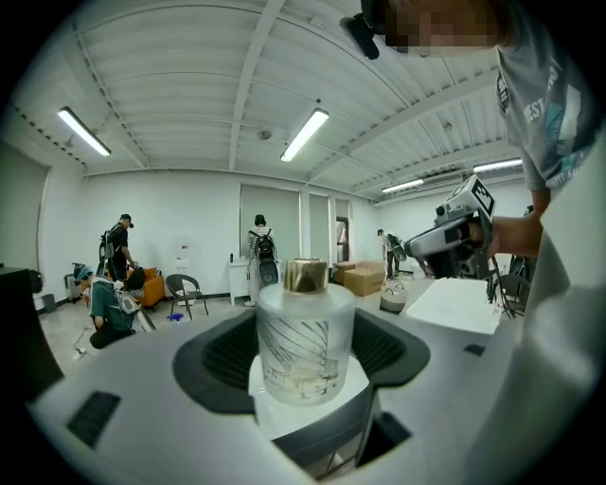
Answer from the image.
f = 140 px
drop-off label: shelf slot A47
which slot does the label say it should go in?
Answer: slot A47
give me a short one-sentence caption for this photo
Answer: a gripper's wide-angle view of a frosted bottle with a gold cap, with several people working in a white room behind it.
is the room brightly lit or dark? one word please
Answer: bright
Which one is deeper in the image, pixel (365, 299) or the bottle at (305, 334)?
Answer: pixel (365, 299)
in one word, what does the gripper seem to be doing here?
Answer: grasping
